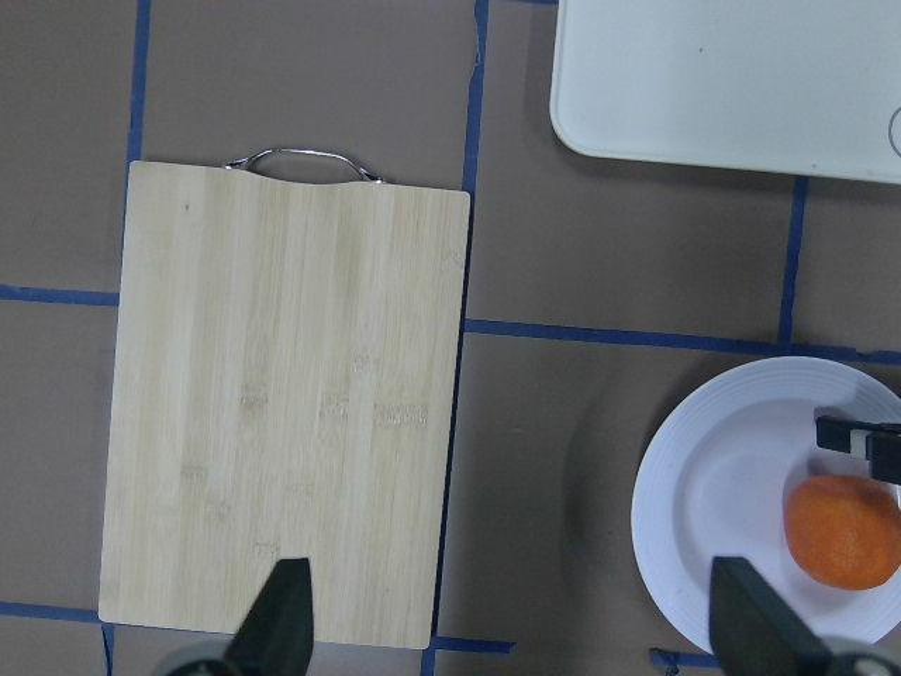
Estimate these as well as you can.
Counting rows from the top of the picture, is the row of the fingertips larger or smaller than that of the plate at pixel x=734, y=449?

larger

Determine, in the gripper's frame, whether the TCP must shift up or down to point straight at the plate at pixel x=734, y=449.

down

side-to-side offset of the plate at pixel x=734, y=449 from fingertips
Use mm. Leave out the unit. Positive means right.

+193

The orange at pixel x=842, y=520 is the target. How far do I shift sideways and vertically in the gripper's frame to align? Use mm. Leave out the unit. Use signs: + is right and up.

(+243, -89)

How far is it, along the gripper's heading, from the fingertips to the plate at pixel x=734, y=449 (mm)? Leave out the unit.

313

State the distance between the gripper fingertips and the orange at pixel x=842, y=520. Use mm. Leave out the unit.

365

